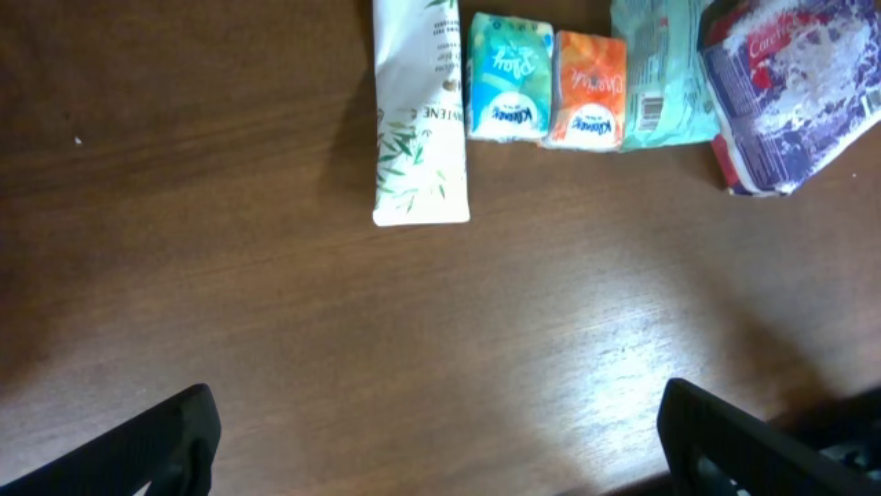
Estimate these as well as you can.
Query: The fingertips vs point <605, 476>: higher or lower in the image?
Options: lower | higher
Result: higher
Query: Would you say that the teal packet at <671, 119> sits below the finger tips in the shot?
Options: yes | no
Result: no
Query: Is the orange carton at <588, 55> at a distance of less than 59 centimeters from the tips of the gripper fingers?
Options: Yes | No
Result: Yes
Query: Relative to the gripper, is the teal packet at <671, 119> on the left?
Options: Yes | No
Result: No
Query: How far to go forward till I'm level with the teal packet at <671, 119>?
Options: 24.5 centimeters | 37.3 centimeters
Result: 24.5 centimeters
